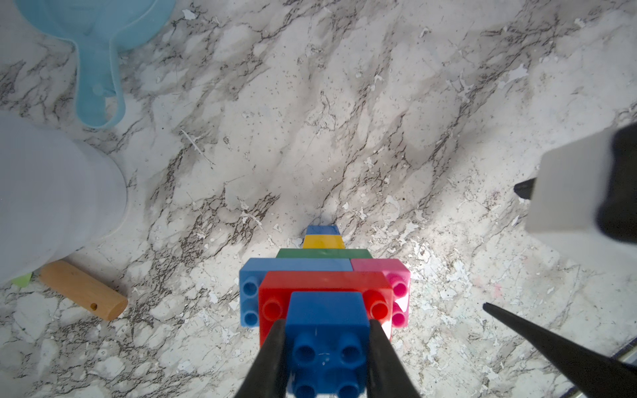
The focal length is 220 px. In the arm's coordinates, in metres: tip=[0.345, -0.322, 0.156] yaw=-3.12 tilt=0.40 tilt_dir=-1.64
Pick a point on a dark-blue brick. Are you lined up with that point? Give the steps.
Dark-blue brick: pixel (327, 348)
Spot straight below the gripper: (321, 329)
Offset right in the image ~ 0.001 m
Offset up in the image ~ 0.009 m, ignoring height (the point only appears below the landing spot because of the viewpoint)
Image right, in the arm's axes = (cos(yaw), sin(yaw)) = (cos(-3.12), sin(-3.12)) = (-1.000, -0.022)
Image up, in the arm's axes = (-sin(yaw), cos(yaw)) = (0.022, -1.000)
Move = offset right * image right + offset up * image up = 0.001 * (-1.000, -0.022) + 0.009 * (0.022, -1.000) = (-0.001, -0.009) m
Goal = tip + move = (0.345, -0.322) + (-0.001, -0.009) = (0.344, -0.331) m
Distance to move = sqrt((-0.001)**2 + (-0.009)**2) = 0.009 m
Lined up (within 0.02 m)? 0.009 < 0.02, so yes
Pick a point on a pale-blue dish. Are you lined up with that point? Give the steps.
Pale-blue dish: pixel (93, 31)
Spot straight below the gripper: (321, 329)
Offset right in the image ~ -0.201 m
Offset up in the image ~ 0.189 m
Image right, in the arm's axes = (cos(yaw), sin(yaw)) = (cos(-3.12), sin(-3.12)) = (-1.000, -0.022)
Image up, in the arm's axes = (-sin(yaw), cos(yaw)) = (0.022, -1.000)
Move = offset right * image right + offset up * image up = -0.201 * (-1.000, -0.022) + 0.189 * (0.022, -1.000) = (0.205, -0.185) m
Goal = tip + move = (0.345, -0.322) + (0.205, -0.185) = (0.550, -0.507) m
Distance to move = sqrt(0.205**2 + (-0.185)**2) = 0.276 m
Lined up (within 0.02 m)? 0.276 >= 0.02, so no
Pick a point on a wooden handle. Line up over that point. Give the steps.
Wooden handle: pixel (84, 291)
Spot straight below the gripper: (321, 329)
Offset right in the image ~ -0.223 m
Offset up in the image ~ -0.036 m, ignoring height (the point only appears above the landing spot because of the viewpoint)
Image right, in the arm's axes = (cos(yaw), sin(yaw)) = (cos(-3.12), sin(-3.12)) = (-1.000, -0.022)
Image up, in the arm's axes = (-sin(yaw), cos(yaw)) = (0.022, -1.000)
Move = offset right * image right + offset up * image up = -0.223 * (-1.000, -0.022) + (-0.036) * (0.022, -1.000) = (0.222, 0.041) m
Goal = tip + move = (0.345, -0.322) + (0.222, 0.041) = (0.567, -0.281) m
Distance to move = sqrt(0.222**2 + 0.041**2) = 0.226 m
Already lined up (within 0.02 m)? 0.226 >= 0.02, so no
